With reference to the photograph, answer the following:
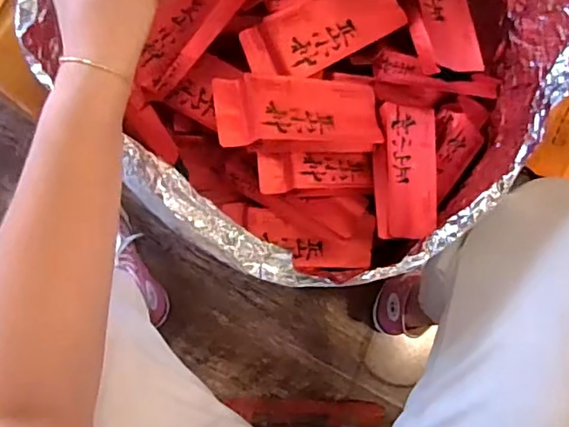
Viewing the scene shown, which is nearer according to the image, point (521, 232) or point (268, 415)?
point (521, 232)

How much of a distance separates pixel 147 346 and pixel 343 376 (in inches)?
19.18

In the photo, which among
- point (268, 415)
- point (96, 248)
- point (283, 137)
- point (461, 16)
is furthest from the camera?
point (268, 415)

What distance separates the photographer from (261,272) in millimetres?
400

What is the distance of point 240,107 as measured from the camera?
1.416 ft

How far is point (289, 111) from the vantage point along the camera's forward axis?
43.4 centimetres

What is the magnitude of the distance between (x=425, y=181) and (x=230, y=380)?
1.659 feet

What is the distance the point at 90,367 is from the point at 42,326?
43 mm

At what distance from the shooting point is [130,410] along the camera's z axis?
1.283ft

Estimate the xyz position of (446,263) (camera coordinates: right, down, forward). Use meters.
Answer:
(0.160, 0.050, 0.524)

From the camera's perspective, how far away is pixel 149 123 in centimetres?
44.3

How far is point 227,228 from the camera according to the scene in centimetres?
39.8

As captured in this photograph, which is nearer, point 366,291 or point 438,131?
point 438,131

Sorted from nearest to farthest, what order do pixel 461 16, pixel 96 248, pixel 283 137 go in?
pixel 96 248, pixel 283 137, pixel 461 16

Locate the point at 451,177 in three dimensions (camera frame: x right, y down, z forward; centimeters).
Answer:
(16.4, -3.3, 53.2)

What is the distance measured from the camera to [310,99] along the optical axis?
44.7 cm

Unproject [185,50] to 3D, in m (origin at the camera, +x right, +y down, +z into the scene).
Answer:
(-0.075, -0.124, 0.448)

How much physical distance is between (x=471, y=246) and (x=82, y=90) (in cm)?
34.9

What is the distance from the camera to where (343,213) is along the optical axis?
0.48 m

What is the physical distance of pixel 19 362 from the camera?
0.996 ft

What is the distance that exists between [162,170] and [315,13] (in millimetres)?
194

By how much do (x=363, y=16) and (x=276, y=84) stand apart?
0.10 m

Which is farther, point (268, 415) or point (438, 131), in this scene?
point (268, 415)
